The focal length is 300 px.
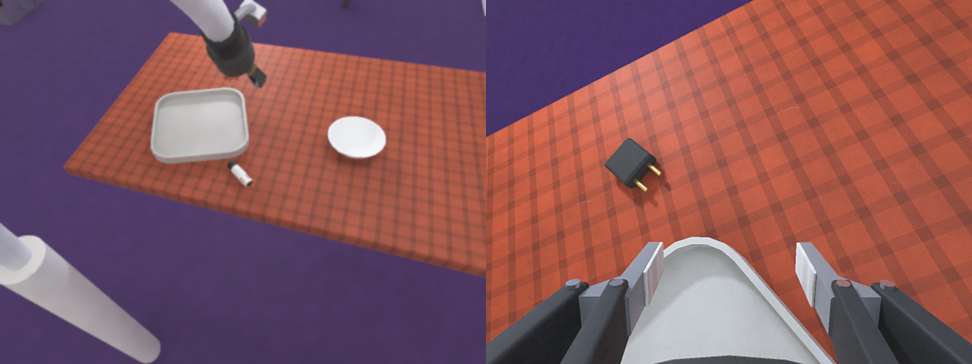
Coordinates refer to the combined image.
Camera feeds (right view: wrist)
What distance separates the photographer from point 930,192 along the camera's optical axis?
21.8 centimetres

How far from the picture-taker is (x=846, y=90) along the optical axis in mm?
265

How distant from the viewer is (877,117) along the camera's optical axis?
0.817 ft

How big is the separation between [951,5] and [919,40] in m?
0.045

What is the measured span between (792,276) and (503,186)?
332mm

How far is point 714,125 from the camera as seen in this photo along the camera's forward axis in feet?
0.955

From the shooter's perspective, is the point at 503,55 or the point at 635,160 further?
the point at 503,55

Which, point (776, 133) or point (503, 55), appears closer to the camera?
point (776, 133)

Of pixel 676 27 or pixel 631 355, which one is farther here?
pixel 676 27

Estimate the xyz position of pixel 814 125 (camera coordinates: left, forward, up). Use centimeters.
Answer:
(-7.4, 26.2, 4.9)

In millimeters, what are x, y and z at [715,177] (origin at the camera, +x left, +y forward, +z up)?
(12, 271, 4)

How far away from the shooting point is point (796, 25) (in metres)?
0.306

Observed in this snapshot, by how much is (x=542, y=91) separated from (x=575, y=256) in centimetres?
171.0

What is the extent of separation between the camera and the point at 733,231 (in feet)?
0.817

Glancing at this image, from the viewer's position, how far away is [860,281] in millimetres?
211

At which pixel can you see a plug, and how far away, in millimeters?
[632, 164], 281 millimeters

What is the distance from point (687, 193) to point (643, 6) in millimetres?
1747

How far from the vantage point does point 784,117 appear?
0.273m
